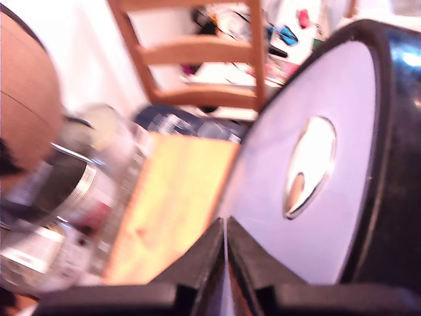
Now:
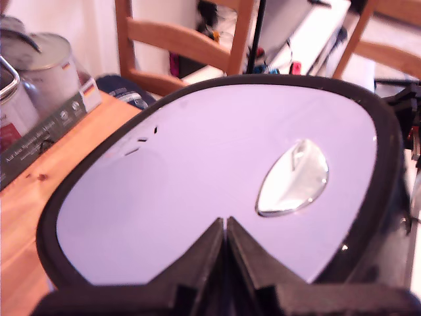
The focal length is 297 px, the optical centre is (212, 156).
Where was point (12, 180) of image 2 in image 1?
[113, 243]
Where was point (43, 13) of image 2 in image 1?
[67, 78]
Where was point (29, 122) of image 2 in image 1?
[109, 191]
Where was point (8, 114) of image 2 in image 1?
[94, 194]
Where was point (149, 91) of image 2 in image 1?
[178, 104]
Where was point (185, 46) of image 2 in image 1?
[201, 53]
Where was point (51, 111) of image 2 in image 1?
[121, 172]
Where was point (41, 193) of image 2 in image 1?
[145, 247]
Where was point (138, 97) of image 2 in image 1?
[175, 118]
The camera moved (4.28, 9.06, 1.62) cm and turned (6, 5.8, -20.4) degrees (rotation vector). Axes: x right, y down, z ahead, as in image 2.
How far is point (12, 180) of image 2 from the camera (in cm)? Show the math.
Same point in image 1: (113, 243)
Lens distortion: small
With the camera's turn undone = (113, 243) rotated by (-6, -5.8, 20.4) degrees = (43, 233)
Parallax in y = 233 - 180 = 53 px
Pixels from centre = 233 - 156 = 77 px
Depth = (focal length * move down - pixels from centre * move ahead) / parallax = (297 * 9.06 - 77 * 1.62) / 53 = (2690.82 - 124.74) / 53 = 2566.08 / 53 = 48.4 cm
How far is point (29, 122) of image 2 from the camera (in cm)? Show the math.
Same point in image 1: (109, 191)
Lens distortion: small
With the camera's turn undone = (109, 191) rotated by (-6, -5.8, 20.4) degrees = (61, 179)
Parallax in y = 179 - 122 = 57 px
Pixels from centre = 179 - 156 = 23 px
Depth = (focal length * move down - pixels from centre * move ahead) / parallax = (297 * 9.06 - 23 * 1.62) / 57 = (2690.82 - 37.26) / 57 = 2653.56 / 57 = 46.6 cm
